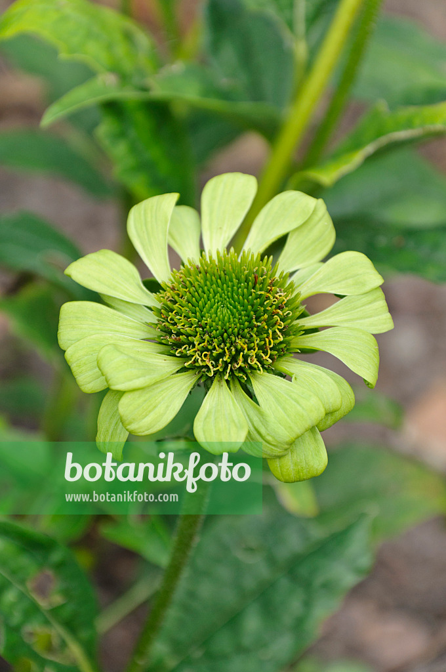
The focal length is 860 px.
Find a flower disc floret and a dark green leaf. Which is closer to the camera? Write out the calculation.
Flower disc floret: pixel (227, 314), depth ≈ 20.6 cm
Dark green leaf: pixel (147, 149), depth ≈ 28.0 cm
Compare the depths: 20.6 < 28.0
Answer: flower disc floret
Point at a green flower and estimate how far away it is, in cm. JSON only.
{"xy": [225, 326], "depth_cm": 20.6}
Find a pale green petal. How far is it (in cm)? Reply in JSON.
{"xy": [355, 313], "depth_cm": 20.1}
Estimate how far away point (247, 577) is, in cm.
27.5
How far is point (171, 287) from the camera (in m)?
0.211
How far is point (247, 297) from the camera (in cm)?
20.8
